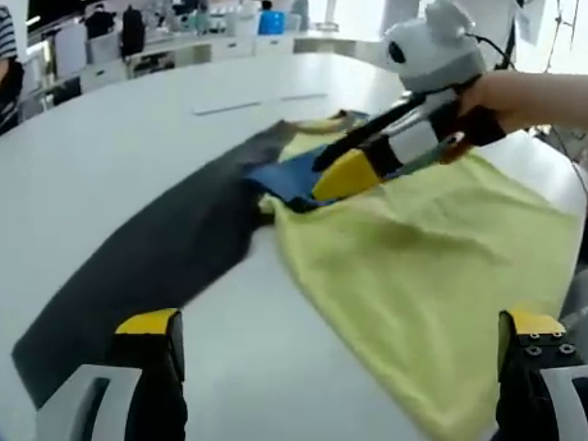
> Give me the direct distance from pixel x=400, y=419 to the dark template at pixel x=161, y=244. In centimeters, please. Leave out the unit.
22.9
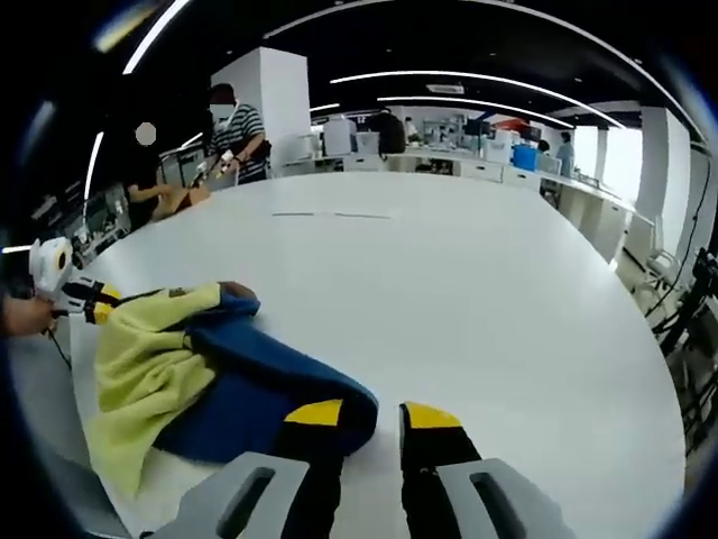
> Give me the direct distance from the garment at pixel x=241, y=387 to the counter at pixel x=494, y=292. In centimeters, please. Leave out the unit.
25.0
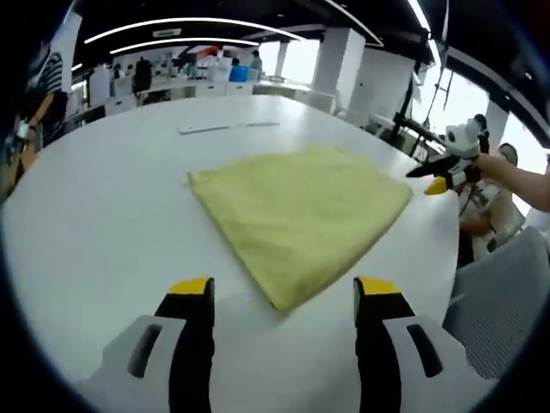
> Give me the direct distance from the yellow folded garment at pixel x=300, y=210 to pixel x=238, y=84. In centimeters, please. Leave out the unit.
244.2
